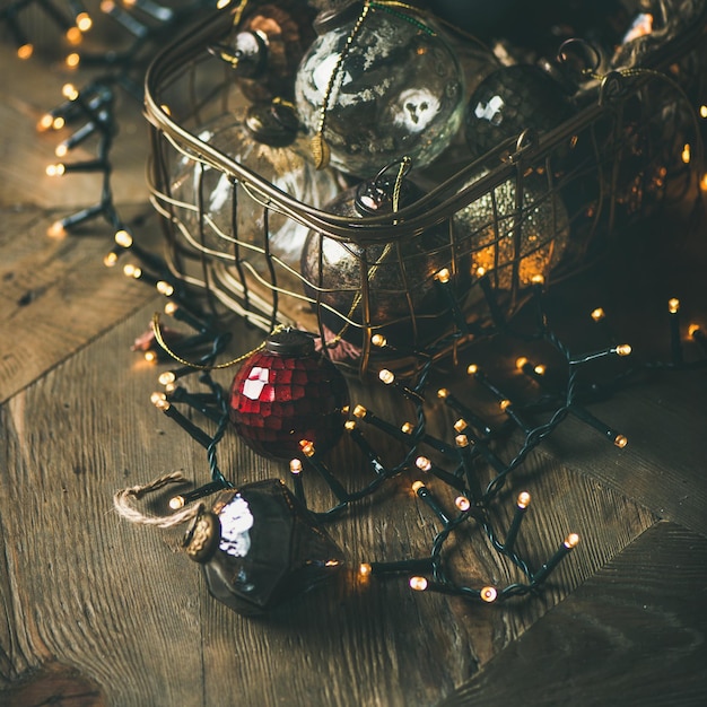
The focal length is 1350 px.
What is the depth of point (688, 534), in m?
0.729
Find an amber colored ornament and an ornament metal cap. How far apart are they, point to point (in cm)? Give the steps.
Amber colored ornament: pixel (261, 548), depth ~ 68.2 cm
Ornament metal cap: pixel (290, 342), depth ~ 74.1 cm
Difference across the image ~ 10.5 cm
Depth difference = 74.1 - 68.2 = 5.9 cm
Distance = sqrt(difference across the image**2 + depth difference**2) = sqrt(10.5**2 + 5.9**2) = 12.0 cm
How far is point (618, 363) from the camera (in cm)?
81.6
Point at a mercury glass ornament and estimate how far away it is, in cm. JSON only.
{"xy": [377, 270], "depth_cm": 73.6}
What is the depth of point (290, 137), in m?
0.787
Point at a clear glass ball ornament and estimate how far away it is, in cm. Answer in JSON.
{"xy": [237, 201], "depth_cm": 79.8}
